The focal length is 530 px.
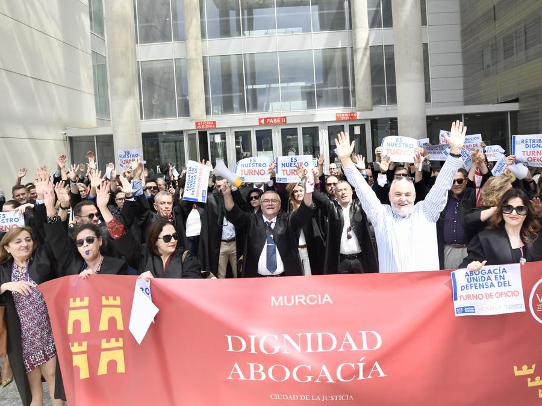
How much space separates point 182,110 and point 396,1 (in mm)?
10961

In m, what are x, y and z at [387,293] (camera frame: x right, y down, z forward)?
(0.91, 0.71, 4.05)

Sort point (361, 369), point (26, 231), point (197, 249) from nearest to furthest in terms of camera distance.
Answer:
point (361, 369), point (26, 231), point (197, 249)

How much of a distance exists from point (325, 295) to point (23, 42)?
17.5m

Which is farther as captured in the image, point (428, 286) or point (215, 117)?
point (215, 117)

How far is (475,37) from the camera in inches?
895

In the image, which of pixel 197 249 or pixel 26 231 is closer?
pixel 26 231

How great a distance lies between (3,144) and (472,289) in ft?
53.4

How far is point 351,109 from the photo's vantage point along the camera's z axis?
76.9 ft

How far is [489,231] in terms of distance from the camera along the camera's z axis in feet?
14.0

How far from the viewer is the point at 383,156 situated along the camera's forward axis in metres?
7.86

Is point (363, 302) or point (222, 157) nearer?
point (363, 302)

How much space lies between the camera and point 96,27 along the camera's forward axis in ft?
81.8

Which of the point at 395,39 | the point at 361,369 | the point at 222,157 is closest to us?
the point at 361,369

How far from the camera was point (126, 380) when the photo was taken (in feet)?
14.4

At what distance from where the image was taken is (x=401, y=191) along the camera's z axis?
4.39 metres

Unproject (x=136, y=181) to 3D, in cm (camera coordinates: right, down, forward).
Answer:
(-187, -29, 748)

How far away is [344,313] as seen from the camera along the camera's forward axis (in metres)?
4.05

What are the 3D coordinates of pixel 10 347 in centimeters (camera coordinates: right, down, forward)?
(-241, 135, 505)

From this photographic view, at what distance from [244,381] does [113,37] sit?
17.3m

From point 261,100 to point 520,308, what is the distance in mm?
20873

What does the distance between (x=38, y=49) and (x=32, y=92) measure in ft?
5.33

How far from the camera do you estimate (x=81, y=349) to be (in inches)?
177
